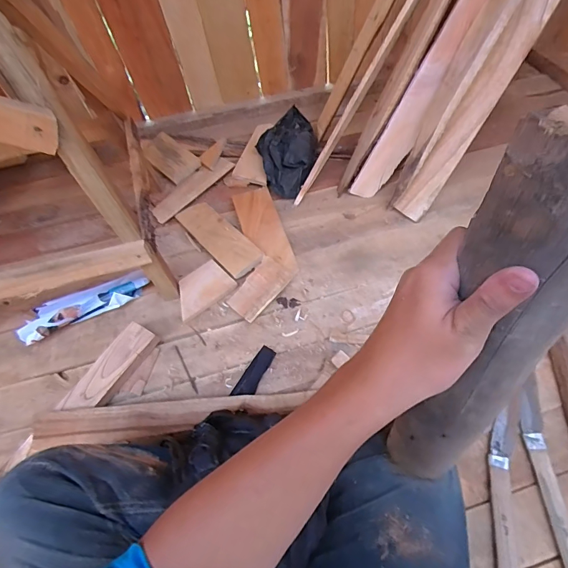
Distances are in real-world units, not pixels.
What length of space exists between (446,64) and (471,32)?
66mm

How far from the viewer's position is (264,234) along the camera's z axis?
87.8 cm

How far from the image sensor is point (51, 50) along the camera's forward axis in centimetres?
50.4

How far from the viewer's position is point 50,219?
0.931 metres

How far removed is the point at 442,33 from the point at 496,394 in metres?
0.766

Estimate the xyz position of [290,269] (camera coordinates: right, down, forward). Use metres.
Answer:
(0.014, -0.032, 0.843)

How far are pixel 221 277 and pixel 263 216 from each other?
190 mm

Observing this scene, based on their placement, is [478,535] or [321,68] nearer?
[478,535]

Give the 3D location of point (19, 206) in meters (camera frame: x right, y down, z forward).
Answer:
(-0.655, -0.191, 0.934)

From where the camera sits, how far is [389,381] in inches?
9.30

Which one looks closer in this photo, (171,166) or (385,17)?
(385,17)

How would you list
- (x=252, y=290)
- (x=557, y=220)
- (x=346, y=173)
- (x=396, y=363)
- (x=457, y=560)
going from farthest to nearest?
(x=346, y=173), (x=252, y=290), (x=457, y=560), (x=396, y=363), (x=557, y=220)

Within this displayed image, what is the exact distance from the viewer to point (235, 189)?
98.6 centimetres

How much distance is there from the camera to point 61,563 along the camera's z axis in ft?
1.310

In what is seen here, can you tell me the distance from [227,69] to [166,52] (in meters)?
0.187

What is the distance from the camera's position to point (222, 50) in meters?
1.033

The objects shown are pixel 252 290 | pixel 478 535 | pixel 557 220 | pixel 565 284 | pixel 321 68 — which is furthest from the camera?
pixel 321 68

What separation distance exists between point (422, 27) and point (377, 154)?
26.0cm

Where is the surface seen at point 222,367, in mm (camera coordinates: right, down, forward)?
(-120, 162, 745)

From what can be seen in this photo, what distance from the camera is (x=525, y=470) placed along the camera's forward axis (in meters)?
0.631

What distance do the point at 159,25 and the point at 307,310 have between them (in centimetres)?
78.0

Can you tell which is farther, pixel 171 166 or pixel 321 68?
pixel 321 68

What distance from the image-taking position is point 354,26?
1087 mm
